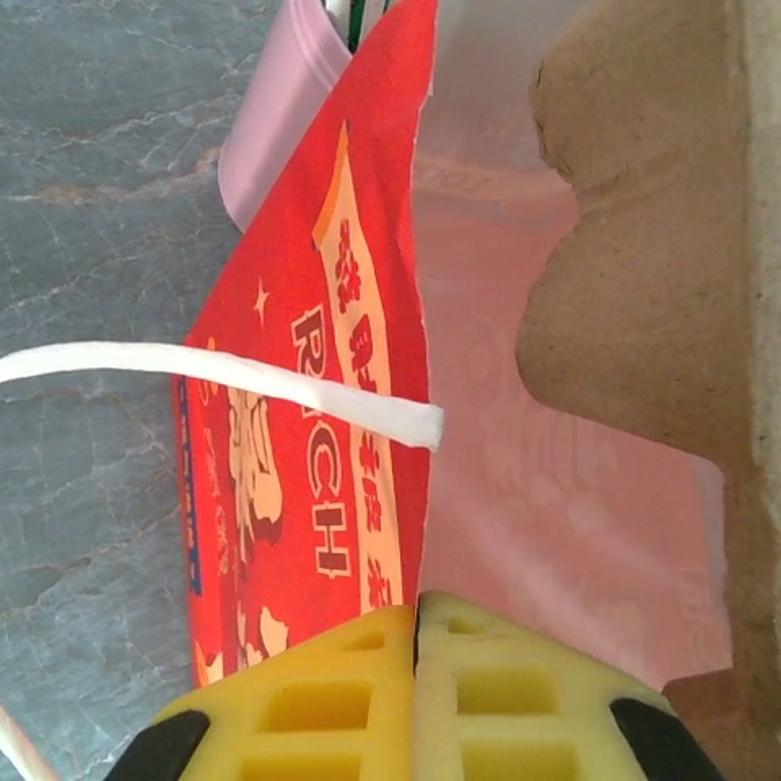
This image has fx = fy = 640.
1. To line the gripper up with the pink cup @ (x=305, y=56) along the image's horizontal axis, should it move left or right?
Left
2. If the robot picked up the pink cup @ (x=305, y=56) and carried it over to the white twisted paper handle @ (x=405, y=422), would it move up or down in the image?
Down
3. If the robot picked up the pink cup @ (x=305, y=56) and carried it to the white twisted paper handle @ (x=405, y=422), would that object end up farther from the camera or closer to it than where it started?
Closer
